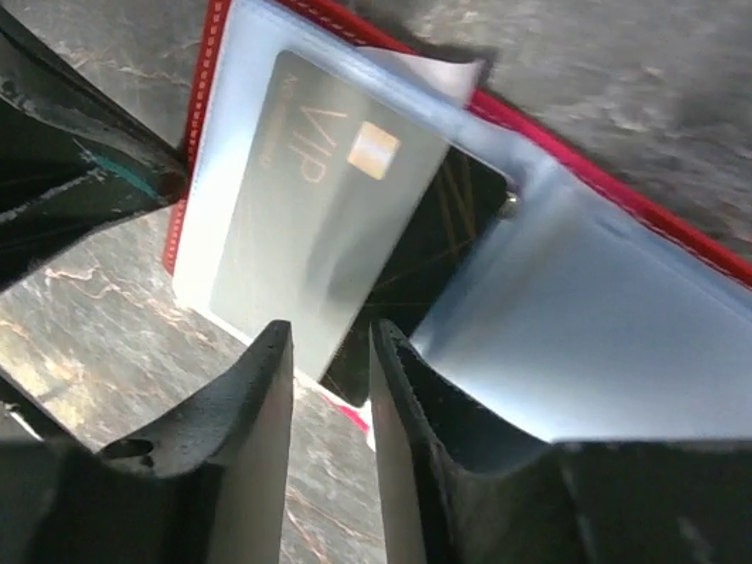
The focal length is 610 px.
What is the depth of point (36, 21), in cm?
18.2
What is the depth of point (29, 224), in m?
0.14
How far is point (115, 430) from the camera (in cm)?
28.4
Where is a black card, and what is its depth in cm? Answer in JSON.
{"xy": [346, 159], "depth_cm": 13.2}
